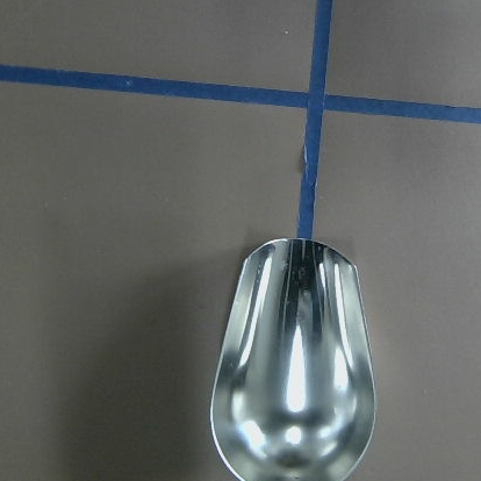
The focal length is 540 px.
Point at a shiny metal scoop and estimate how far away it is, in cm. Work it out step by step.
Pixel: (294, 396)
Endpoints: (217, 368), (371, 368)
Size in the image = 371 - 217 = 154 px
Real size ≈ 9.2 cm
Distance = focal length * real size / size in the image = 540 * 9.2 / 154 = 32.3 cm
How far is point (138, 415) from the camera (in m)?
0.344
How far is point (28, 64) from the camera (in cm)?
33.0
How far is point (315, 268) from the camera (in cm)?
33.5
